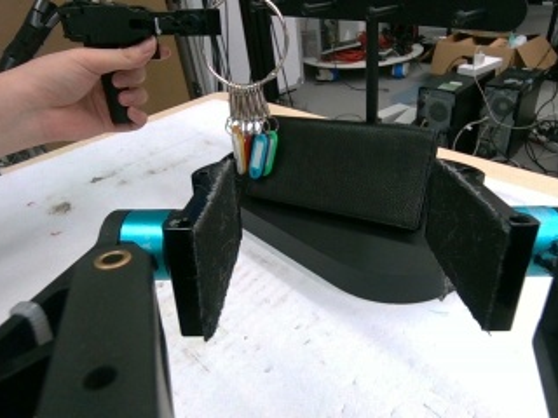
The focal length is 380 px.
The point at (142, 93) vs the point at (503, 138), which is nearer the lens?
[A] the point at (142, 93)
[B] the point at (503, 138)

[A] the point at (142, 93)

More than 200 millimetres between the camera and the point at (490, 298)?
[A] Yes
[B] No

[B] No

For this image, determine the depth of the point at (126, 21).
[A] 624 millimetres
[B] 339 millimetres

[B] 339 millimetres

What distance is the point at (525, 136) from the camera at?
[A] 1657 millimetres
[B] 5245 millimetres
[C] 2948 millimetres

[A] 1657 millimetres

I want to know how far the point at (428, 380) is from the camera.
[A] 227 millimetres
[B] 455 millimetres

[A] 227 millimetres

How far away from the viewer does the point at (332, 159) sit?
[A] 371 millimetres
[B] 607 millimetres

[A] 371 millimetres

